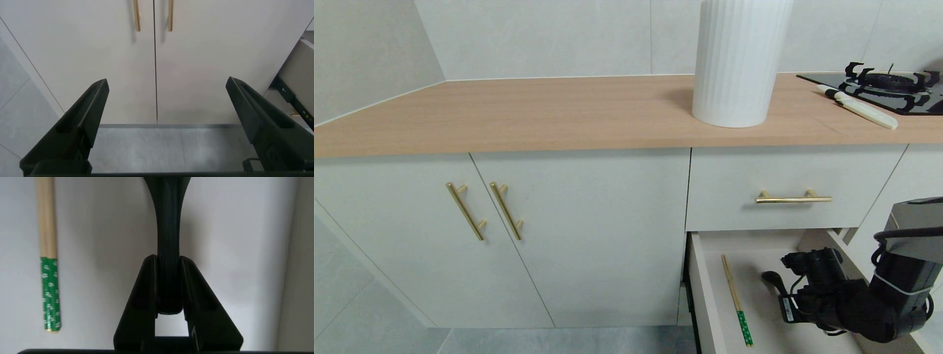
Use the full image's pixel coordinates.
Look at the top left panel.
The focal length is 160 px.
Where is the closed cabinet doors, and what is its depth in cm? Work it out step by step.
Pixel: (196, 63)
Edges: (156, 62), (283, 62)
Size in pixels = 283 − 156 = 127 px
Real size ≈ 35.6 cm
Depth = focal length × real size / size in pixels = 160 × 35.6 / 127 = 44.9 cm
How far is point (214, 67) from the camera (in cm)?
44.6
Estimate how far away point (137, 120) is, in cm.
61.4
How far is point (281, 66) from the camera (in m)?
0.488
